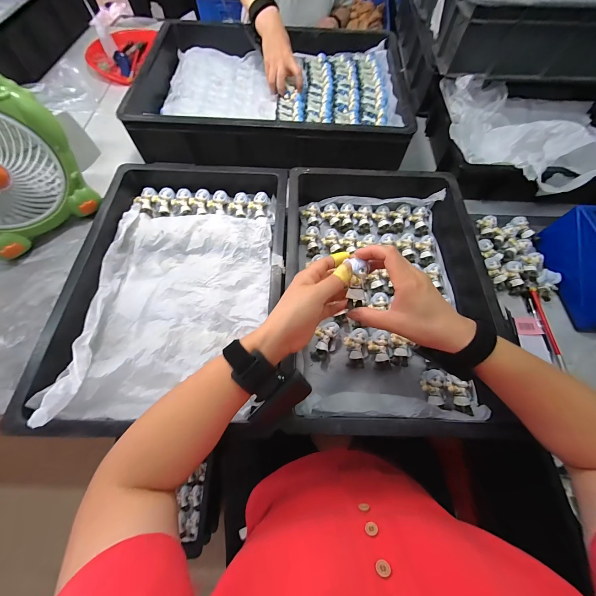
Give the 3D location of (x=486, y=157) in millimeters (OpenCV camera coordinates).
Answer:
(393, -293, 537)

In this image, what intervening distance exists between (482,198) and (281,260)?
498 mm

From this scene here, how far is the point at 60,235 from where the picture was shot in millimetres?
501

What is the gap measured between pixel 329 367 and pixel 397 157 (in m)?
0.458

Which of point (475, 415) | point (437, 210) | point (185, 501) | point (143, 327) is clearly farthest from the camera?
point (185, 501)

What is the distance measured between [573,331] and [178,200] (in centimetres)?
72.2

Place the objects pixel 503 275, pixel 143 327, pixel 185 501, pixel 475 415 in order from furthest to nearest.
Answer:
pixel 185 501 > pixel 503 275 > pixel 143 327 > pixel 475 415

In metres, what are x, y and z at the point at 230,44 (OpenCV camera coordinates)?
(-0.173, -0.644, 0.654)

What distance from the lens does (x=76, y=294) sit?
1.200 ft

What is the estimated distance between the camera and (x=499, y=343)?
0.875 feet

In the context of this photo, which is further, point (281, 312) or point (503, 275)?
point (503, 275)

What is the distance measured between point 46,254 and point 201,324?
37.1cm

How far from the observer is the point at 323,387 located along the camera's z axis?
39.5 centimetres

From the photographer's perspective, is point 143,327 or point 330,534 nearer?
point 330,534

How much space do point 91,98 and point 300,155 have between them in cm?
60.0

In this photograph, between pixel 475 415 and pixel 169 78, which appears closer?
pixel 475 415

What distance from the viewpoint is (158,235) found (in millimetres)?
434

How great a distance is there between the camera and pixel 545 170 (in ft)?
1.568

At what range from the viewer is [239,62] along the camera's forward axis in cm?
66.1

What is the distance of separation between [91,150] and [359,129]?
0.586 metres

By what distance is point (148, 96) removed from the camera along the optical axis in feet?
1.813

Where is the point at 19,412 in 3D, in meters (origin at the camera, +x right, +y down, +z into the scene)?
(-0.320, 0.132, 0.296)

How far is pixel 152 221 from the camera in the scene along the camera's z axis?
0.450 m
